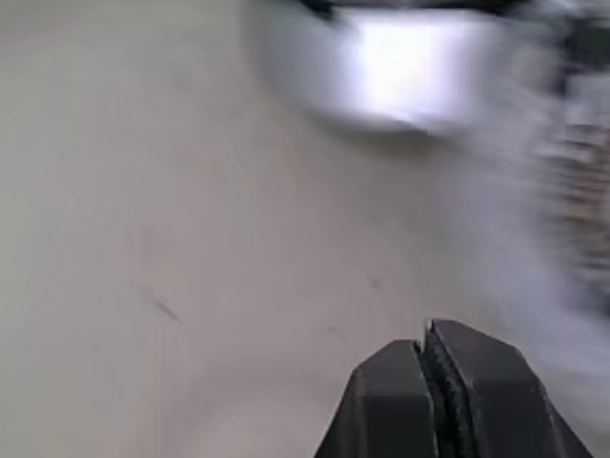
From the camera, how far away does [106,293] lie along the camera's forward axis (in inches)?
7.87

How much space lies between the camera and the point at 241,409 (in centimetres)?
17.8

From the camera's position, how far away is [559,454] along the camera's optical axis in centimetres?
6.8

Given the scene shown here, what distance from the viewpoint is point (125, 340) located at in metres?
0.19

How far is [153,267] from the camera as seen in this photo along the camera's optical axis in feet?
0.66

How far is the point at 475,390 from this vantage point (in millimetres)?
75

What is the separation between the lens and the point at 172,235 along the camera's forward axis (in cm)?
20.6

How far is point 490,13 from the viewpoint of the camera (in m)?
0.17

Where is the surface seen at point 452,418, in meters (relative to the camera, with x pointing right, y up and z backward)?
(0.013, -0.017, -0.075)

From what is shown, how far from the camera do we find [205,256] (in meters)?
0.20
